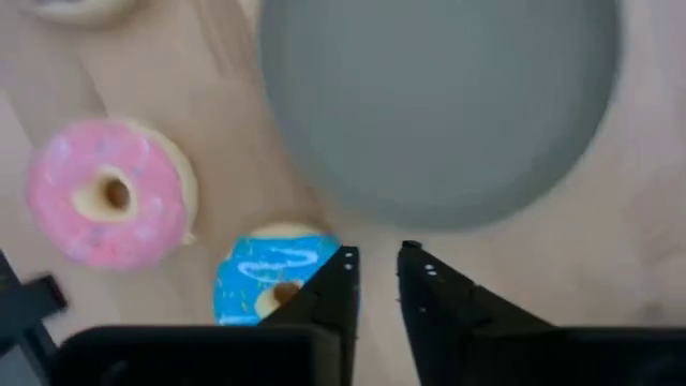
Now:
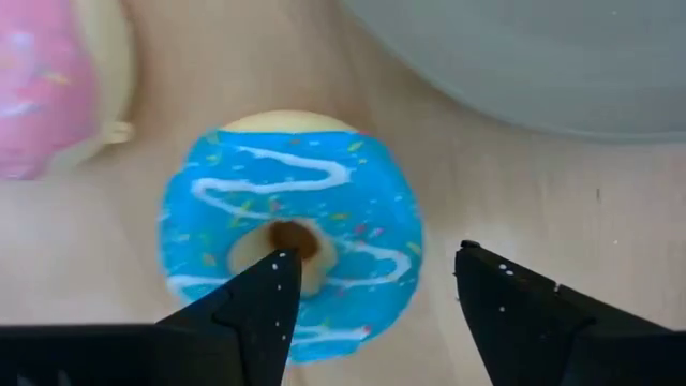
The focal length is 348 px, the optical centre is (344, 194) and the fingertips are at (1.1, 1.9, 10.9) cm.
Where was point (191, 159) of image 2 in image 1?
[235, 253]
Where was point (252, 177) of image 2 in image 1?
[269, 261]
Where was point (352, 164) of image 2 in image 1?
[319, 251]
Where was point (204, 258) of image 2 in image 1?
[243, 305]
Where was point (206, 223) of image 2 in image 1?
[244, 286]
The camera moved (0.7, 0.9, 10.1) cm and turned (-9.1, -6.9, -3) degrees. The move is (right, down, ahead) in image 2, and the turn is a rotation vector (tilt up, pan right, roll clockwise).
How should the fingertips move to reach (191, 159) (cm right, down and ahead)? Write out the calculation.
In image 1: (235, 253)
Lens distortion: small
With the camera's turn undone = (235, 253) rotated by (9.1, 6.9, 3) degrees = (279, 192)
Shift in x = 279 − 191 = 88 px
Pixels from centre = 279 − 344 = -65 px
Depth = (focal length × move right − pixels from centre × move ahead) / shift = (348 × 0.7 − (-65) × 10.1) / 88 = (243.6 − (-656.5)) / 88 = 900.1 / 88 = 10.2 cm
Right of the camera = (x − centre x) × depth / focal length = (191 − 344) × 10.2 / 348 = -4.5 cm
Down from the camera = (y − centre y) × depth / focal length = (159 − 194) × 10.2 / 348 = -1.0 cm
From the fingertips = (right, down, depth) − fingertips = (-4.5, -1.0, 10.2) − (1.1, 1.9, 10.9) = (-5.6, -2.9, -0.7) cm
If I closed now, would that point be between the fingertips? no
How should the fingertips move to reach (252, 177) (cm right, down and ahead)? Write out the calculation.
In image 1: (269, 261)
Lens distortion: small
With the camera's turn undone = (269, 261) rotated by (9.1, 6.9, 3) degrees = (311, 201)
Shift in x = 311 − 252 = 59 px
Pixels from centre = 311 − 344 = -33 px
Depth = (focal length × move right − pixels from centre × move ahead) / shift = (348 × 0.7 − (-33) × 10.1) / 59 = (243.6 − (-333.3)) / 59 = 576.9 / 59 = 9.8 cm
Right of the camera = (x − centre x) × depth / focal length = (252 − 344) × 9.8 / 348 = -2.6 cm
Down from the camera = (y − centre y) × depth / focal length = (177 − 194) × 9.8 / 348 = -0.5 cm
From the fingertips = (right, down, depth) − fingertips = (-2.6, -0.5, 9.8) − (1.1, 1.9, 10.9) = (-3.7, -2.4, -1.1) cm
If I closed now, would that point be between the fingertips? no
